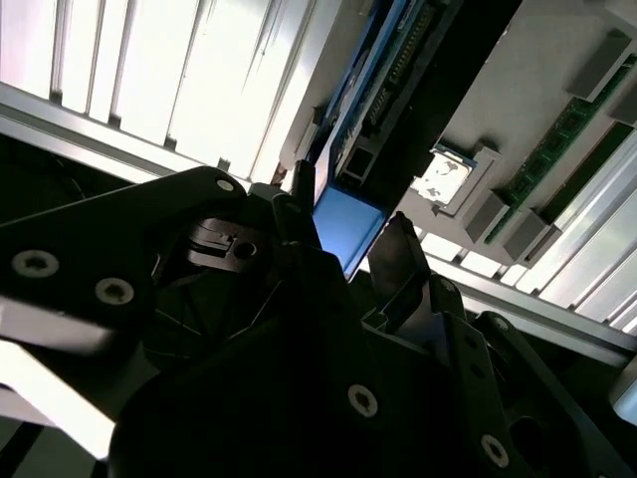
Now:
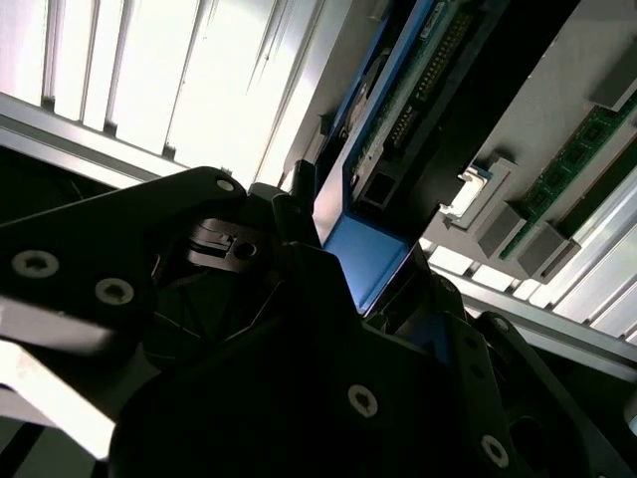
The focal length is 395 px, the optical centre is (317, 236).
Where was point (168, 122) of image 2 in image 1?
[170, 115]
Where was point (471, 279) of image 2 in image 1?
[460, 265]
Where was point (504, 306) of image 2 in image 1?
[492, 291]
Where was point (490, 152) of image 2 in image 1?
[474, 142]
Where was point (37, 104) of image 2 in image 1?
[45, 97]
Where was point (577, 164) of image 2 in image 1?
[556, 152]
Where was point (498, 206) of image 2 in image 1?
[482, 194]
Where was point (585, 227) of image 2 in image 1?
[567, 214]
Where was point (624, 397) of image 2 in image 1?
[609, 382]
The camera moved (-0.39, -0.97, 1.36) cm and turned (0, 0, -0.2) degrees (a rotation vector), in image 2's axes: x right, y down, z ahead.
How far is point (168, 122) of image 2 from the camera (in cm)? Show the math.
In image 1: (170, 115)
Lens distortion: small
With the camera's turn undone = (170, 115) rotated by (0, 0, 0.2) degrees = (170, 114)
Disparity in y = 114 - 122 = -8 px, too small to triangulate
Depth ≈ 25.3 cm
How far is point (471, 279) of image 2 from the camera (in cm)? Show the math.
In image 1: (460, 265)
Lens distortion: small
With the camera's turn undone = (460, 265) rotated by (0, 0, 0.2) degrees = (460, 265)
Disparity in y = 265 - 279 = -14 px
Pixels from centre = 265 - 236 = 29 px
Depth = (focal length * move down - pixels from centre * move ahead) / disparity = (395 * (-0.97) - 29 * 1.36) / (-14) = (-383.15 - 39.44) / (-14) = -422.59 / (-14) = 30.2 cm
